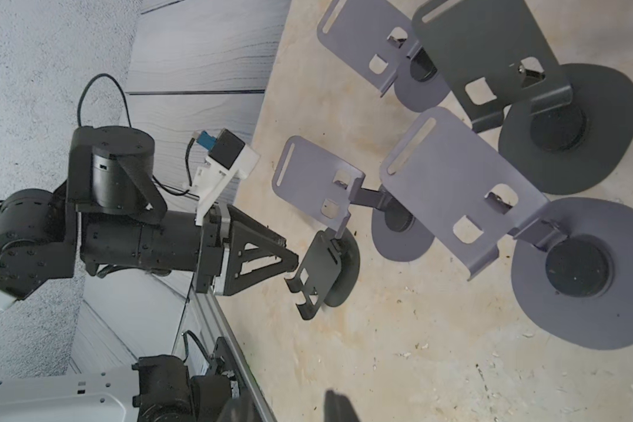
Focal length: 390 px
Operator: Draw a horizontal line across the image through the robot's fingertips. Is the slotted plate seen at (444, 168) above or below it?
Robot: above
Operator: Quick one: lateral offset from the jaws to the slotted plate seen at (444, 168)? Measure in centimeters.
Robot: right: 8.8
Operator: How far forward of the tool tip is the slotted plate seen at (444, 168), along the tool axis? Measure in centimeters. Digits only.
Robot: 14.6
